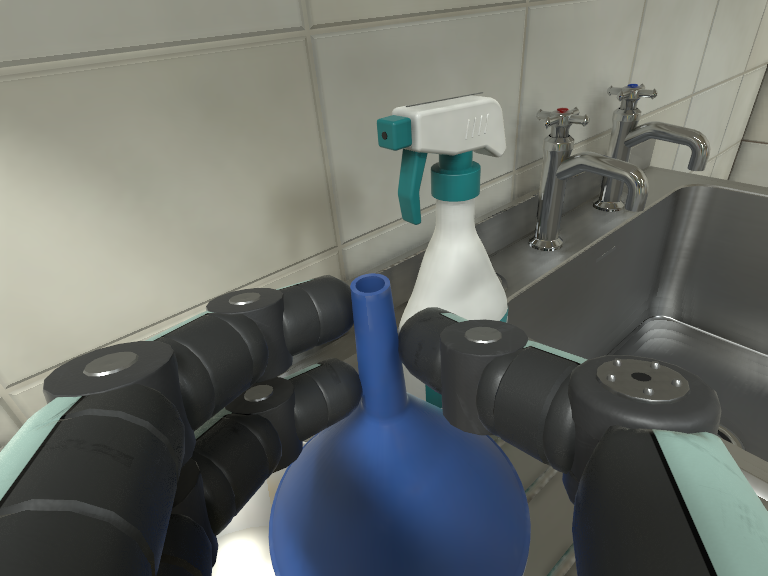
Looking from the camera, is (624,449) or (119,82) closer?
(624,449)

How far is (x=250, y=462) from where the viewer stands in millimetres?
116

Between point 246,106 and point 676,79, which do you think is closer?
point 246,106

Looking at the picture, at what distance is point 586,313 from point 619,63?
39.4 cm

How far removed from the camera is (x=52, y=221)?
30.4 cm

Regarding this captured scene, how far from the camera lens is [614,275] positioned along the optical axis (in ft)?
2.42

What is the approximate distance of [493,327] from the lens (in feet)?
0.42

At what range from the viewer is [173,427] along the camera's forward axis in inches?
3.19

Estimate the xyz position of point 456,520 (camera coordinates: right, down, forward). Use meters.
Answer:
(0.026, 0.084, 0.162)

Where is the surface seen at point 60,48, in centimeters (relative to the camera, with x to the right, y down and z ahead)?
(-19.8, -14.7, 27.4)

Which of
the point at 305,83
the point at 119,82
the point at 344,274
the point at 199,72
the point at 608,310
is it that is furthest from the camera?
the point at 608,310

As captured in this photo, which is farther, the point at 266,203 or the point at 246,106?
the point at 266,203

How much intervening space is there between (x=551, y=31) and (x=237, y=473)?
63.5 cm

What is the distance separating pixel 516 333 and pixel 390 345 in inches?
1.55

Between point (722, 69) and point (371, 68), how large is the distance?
0.98 meters

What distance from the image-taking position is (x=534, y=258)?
0.62m

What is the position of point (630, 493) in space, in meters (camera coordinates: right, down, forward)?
(0.037, 0.031, 0.067)

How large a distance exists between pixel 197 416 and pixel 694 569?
0.293 feet

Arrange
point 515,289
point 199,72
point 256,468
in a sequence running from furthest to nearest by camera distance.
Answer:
point 515,289 → point 199,72 → point 256,468

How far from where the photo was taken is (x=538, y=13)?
1.760 ft

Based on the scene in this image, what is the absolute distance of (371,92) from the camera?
1.404 ft

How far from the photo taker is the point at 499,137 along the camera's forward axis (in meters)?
0.30
